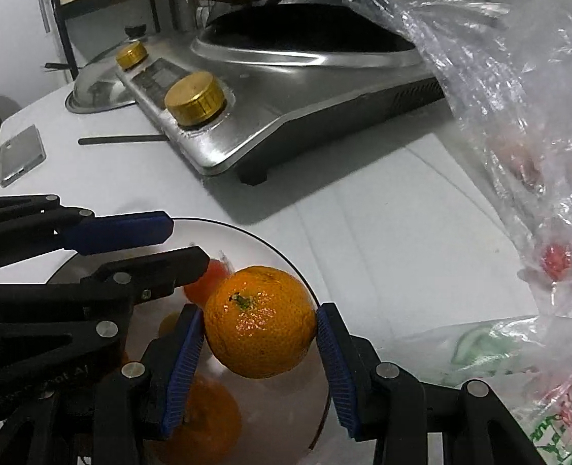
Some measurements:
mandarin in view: yes
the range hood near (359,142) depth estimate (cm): not visible
